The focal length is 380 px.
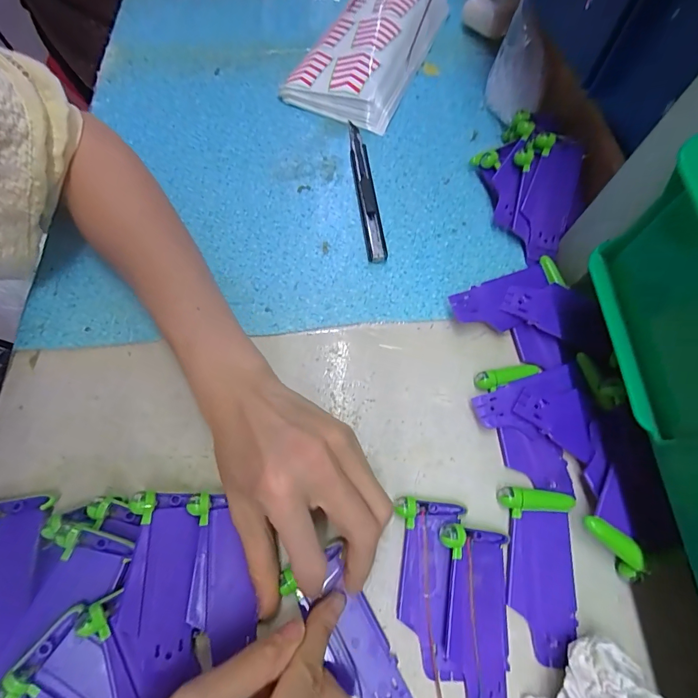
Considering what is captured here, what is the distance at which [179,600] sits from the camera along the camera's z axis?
211mm

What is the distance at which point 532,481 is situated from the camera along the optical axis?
245 millimetres

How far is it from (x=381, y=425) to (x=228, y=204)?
224mm

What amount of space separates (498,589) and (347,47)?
0.450m

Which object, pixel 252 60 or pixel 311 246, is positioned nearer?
pixel 311 246

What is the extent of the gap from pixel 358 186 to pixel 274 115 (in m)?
0.118

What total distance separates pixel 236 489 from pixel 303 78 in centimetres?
36.5

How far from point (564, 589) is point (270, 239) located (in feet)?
1.014

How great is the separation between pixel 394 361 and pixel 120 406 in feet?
0.633

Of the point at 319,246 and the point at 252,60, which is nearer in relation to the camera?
the point at 319,246

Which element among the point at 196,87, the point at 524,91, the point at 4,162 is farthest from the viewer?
the point at 196,87

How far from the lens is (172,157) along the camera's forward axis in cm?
34.4

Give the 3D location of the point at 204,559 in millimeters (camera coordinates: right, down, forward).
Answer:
(-84, 122, 222)

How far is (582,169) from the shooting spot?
30.3 cm

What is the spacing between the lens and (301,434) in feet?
0.655

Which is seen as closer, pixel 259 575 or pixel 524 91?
pixel 259 575

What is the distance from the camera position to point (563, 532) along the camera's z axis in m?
0.230

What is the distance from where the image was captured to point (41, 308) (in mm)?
283

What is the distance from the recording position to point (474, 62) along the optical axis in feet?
1.303

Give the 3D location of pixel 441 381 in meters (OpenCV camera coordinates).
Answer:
(0.065, 0.023, 0.273)

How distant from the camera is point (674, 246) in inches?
7.58

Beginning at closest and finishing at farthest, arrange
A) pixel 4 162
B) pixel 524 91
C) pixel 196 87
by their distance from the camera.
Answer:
pixel 4 162, pixel 524 91, pixel 196 87

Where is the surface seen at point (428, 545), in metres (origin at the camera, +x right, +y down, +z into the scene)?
(0.048, 0.118, 0.229)
